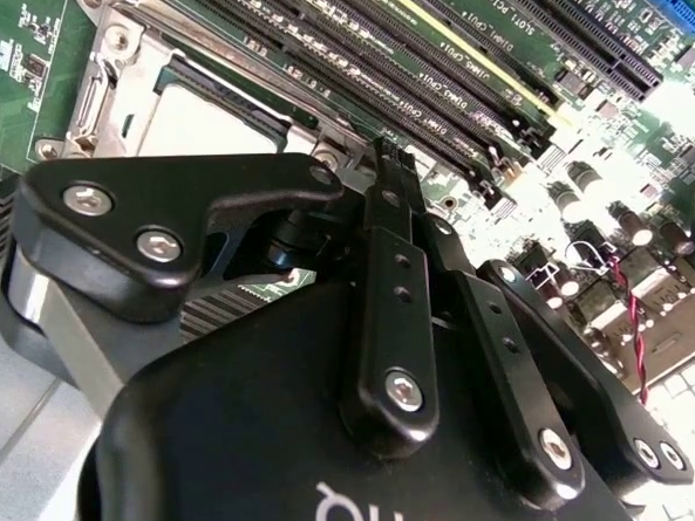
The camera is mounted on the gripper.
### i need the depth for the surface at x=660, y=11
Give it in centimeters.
12.6 cm

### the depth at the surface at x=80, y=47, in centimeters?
14.2 cm

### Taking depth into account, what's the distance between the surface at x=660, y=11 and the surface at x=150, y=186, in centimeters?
14.1 cm

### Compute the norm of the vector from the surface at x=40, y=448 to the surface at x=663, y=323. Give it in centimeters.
22.1 cm

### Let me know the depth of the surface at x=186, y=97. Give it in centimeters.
14.1 cm

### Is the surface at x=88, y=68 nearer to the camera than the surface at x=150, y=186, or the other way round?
the surface at x=150, y=186

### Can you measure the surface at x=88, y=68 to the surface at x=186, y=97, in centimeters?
3.1 cm

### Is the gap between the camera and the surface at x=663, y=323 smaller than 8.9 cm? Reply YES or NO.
NO

